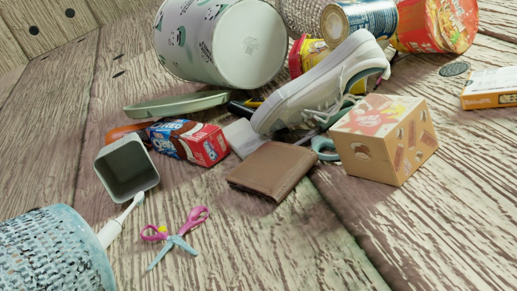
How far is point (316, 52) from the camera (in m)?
0.899
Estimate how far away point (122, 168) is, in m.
0.923
